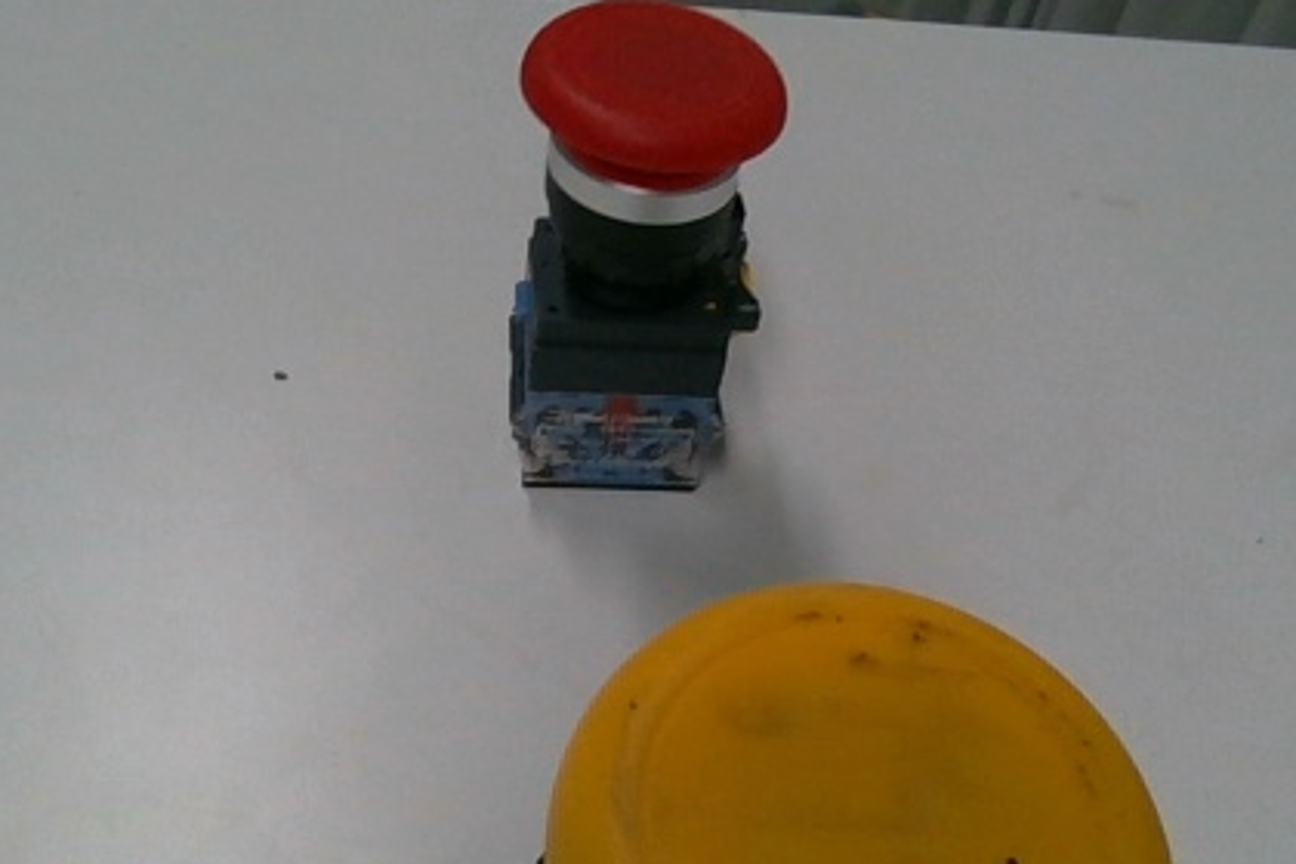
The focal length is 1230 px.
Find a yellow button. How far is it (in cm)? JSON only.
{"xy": [859, 862], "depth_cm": 6.8}
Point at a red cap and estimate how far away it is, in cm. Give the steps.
Pixel: (658, 97)
Endpoints: (526, 95), (785, 95)
Span in the image = 785 - 526 = 259 px
True span ≈ 3.6 cm
Distance = focal length × true span / span in the image = 1230 × 3.6 / 259 = 17.1 cm
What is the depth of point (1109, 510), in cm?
23.5
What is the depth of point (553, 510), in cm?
21.4
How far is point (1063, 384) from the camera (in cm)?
25.5
